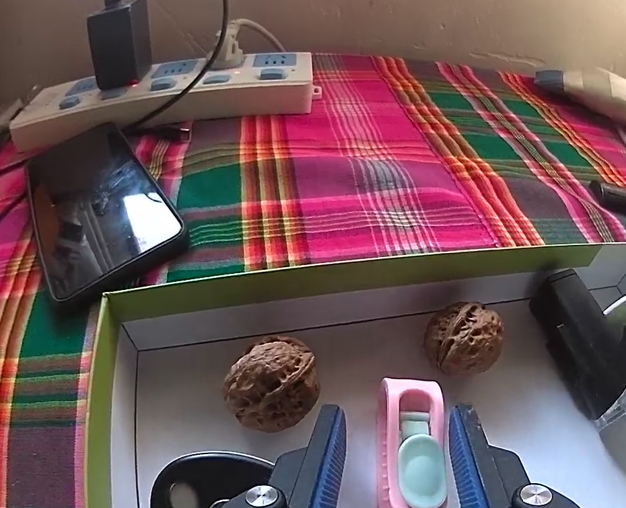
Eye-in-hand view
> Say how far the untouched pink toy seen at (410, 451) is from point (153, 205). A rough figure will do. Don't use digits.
one hundred sixty-nine millimetres
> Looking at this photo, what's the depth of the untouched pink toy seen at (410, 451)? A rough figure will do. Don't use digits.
one hundred five millimetres
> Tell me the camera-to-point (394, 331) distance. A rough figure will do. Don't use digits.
one hundred fifty-nine millimetres
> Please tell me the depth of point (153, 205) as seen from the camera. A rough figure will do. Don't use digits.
two hundred four millimetres
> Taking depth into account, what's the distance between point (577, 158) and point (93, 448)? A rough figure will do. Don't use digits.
three hundred sixty millimetres
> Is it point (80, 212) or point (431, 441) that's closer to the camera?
point (431, 441)
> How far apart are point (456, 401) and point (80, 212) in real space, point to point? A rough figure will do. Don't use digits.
two hundred seven millimetres
